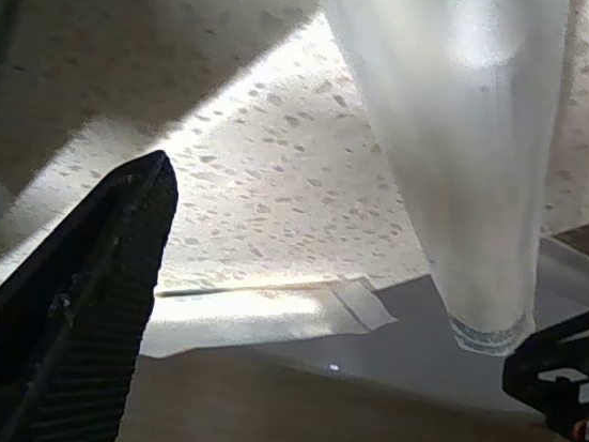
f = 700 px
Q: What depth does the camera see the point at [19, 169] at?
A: 7.5 inches
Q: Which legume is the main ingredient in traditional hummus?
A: Chickpeas
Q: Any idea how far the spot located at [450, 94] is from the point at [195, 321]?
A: 6.9 inches
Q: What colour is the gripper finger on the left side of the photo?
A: The gripper finger on the left is black.
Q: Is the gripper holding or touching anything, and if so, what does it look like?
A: The right finger appears to be at or near the tip of a long, cloudy whitish object, but a firm grip isn't clear.
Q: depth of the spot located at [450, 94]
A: 4.7 inches
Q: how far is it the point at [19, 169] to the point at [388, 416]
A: 60.8 inches
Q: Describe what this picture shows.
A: A close-up shows two dark gripper fingers beside a long, tapering, cloudy whitish object, with a pale strip and a sunlit speckled surface behind.
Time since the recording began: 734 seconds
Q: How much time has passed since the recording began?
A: 734 seconds have passed since the recording began.
